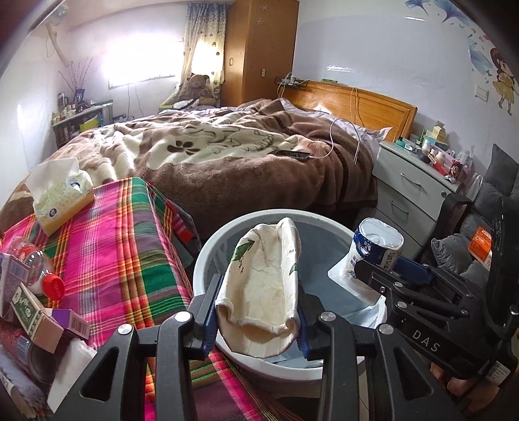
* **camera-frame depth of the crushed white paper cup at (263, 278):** 4.2 inches
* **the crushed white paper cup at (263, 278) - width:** 1.5 inches
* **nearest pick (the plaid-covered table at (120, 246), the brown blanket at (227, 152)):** the plaid-covered table
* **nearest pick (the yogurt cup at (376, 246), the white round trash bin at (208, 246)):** the yogurt cup
